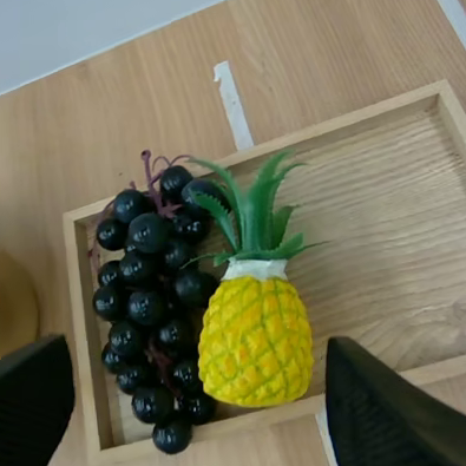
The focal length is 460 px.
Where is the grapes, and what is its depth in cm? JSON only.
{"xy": [146, 300], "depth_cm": 23.8}
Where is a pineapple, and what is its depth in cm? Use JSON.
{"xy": [255, 340], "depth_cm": 20.9}
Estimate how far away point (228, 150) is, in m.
0.321
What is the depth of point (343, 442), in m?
0.099
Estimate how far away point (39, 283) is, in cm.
32.6
